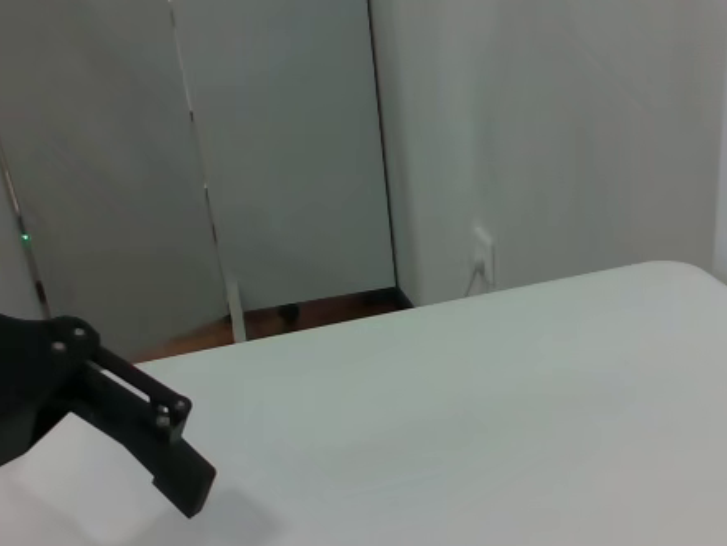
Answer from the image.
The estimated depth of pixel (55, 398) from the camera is 0.307 meters.
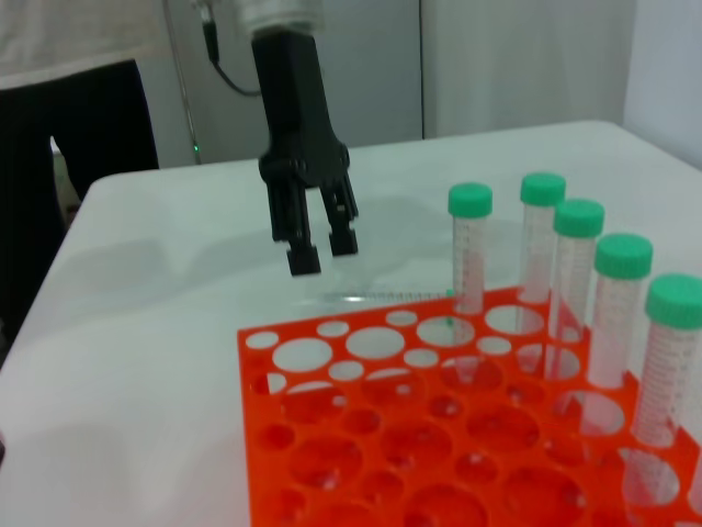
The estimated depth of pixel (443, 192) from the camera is 0.644 meters.
